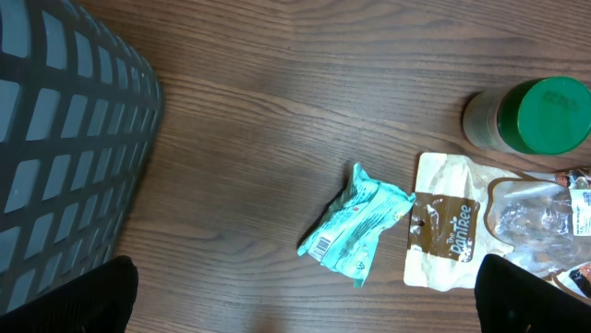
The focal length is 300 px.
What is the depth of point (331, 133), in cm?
33.0
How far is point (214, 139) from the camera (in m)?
0.330
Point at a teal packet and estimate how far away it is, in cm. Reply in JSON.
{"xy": [374, 203], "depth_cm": 30.6}
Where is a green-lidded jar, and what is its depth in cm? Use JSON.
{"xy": [528, 118], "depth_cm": 24.8}
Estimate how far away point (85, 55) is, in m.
0.160
